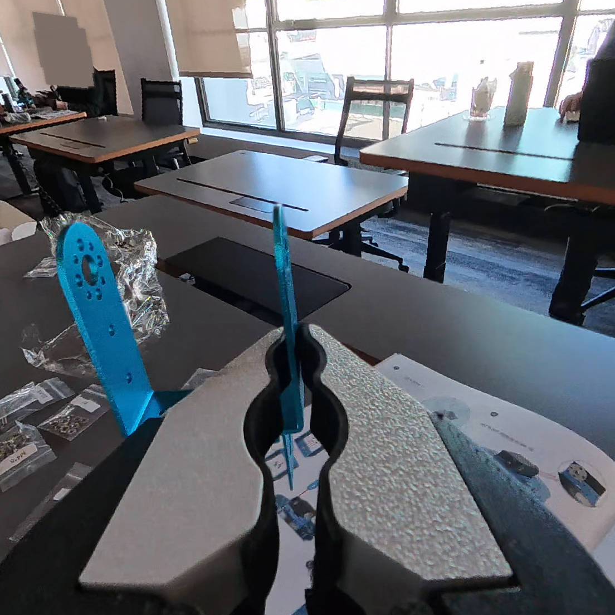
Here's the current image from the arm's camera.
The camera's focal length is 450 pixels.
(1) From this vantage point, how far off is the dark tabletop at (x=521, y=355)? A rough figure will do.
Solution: ~16 inches.
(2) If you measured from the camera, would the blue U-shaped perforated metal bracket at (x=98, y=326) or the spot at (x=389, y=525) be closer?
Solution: The spot at (x=389, y=525).
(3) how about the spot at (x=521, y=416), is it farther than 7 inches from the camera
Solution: Yes.
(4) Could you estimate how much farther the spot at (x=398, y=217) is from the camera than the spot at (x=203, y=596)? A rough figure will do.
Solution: ~139 inches.
